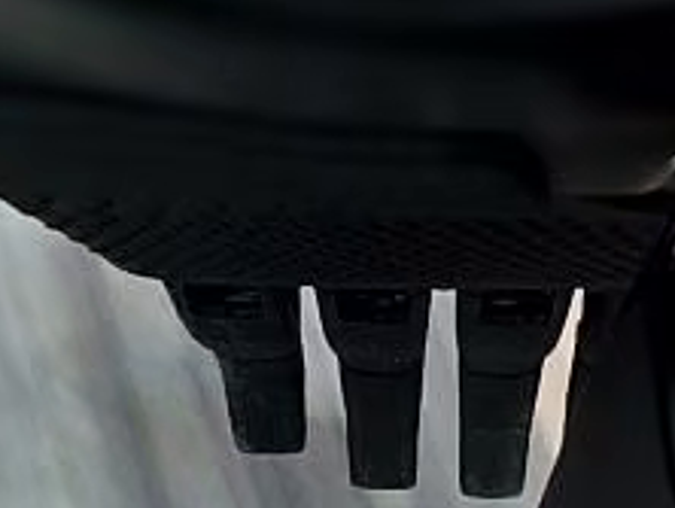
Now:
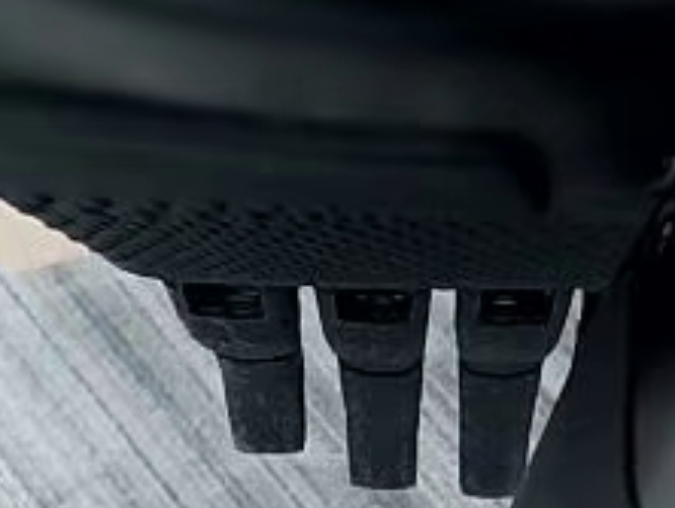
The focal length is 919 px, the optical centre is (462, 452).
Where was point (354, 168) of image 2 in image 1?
on the gripper
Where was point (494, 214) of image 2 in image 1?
on the gripper
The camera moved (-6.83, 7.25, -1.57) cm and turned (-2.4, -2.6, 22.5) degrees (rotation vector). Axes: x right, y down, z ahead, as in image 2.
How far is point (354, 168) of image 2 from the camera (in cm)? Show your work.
Same point in image 1: it moves with the camera, so can't triangulate
Depth by eye ~ 5.8 cm
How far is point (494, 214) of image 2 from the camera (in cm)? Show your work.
Same point in image 1: it moves with the camera, so can't triangulate
Depth by eye ~ 6.3 cm
